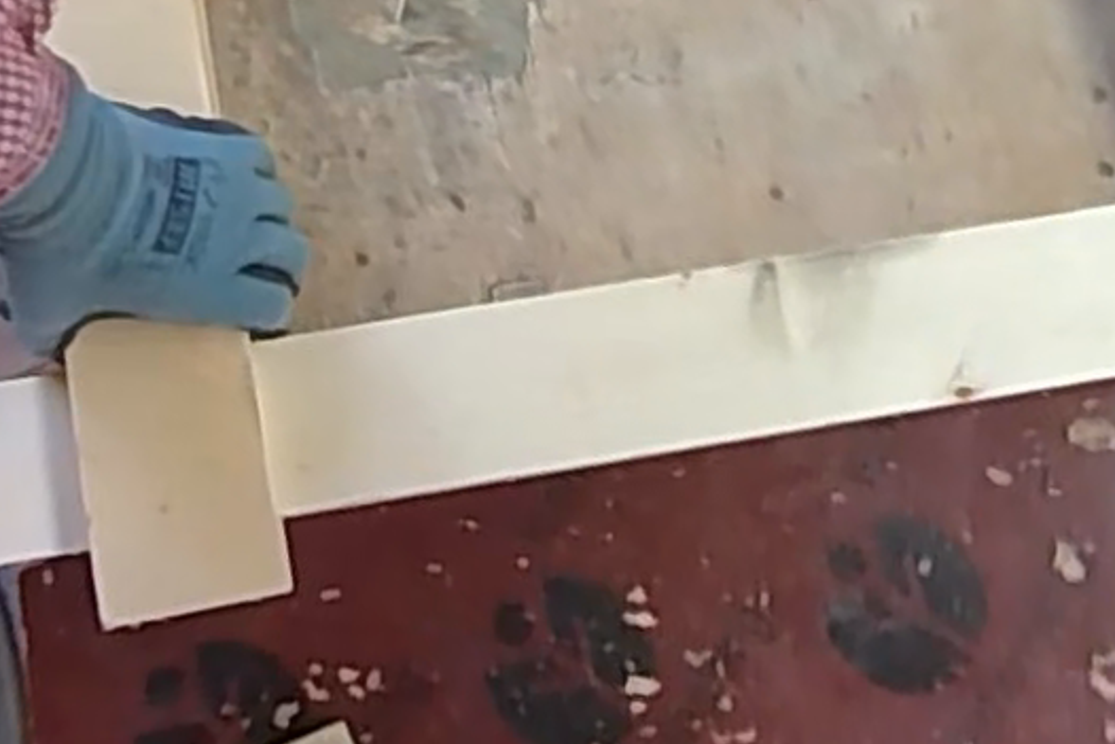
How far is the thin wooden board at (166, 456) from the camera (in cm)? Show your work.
Edges: (142, 320), (196, 613)
Real size ≈ 11.4 cm
Size in the image = √((196 − 142)² + (613 − 320)²) = 298 px
Focal length ≈ 1400 px
Distance from the camera = focal length × real size / size in the image = 1400 × 11.4 / 298 = 53.6 cm
